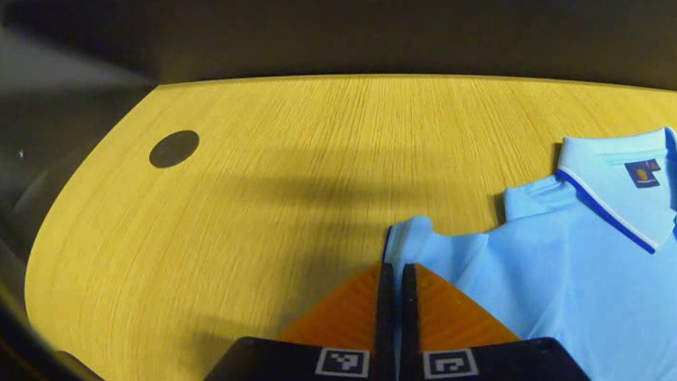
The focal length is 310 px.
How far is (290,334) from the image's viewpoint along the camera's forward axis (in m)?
0.091

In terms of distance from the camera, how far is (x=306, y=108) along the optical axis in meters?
0.263

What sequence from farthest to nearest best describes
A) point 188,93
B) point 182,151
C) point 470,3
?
point 188,93 → point 182,151 → point 470,3

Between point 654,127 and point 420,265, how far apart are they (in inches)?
12.42

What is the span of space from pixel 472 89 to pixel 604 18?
6.53 inches

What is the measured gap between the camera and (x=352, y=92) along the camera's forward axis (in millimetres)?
270

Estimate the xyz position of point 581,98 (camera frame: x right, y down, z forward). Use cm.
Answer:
(24.9, -9.9, 22.4)

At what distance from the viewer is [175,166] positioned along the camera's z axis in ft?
0.783

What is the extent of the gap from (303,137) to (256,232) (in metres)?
0.096

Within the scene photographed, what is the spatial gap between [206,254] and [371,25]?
241 millimetres

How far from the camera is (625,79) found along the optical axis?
0.699ft

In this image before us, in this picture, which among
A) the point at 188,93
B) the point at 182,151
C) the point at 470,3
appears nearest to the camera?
the point at 470,3

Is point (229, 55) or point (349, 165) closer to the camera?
point (349, 165)

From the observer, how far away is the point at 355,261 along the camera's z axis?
0.172m

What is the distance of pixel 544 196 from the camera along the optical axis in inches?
6.64

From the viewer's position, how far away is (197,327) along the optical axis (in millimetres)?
152

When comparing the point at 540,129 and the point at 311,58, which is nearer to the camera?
the point at 540,129

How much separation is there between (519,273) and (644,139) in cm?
20.7

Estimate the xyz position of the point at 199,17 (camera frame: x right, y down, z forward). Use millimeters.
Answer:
(-148, -177, 228)

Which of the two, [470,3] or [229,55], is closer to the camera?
[470,3]

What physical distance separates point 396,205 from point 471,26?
0.607 ft

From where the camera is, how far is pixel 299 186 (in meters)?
0.212

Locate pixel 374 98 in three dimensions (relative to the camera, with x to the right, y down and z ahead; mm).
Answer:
(31, -93, 259)
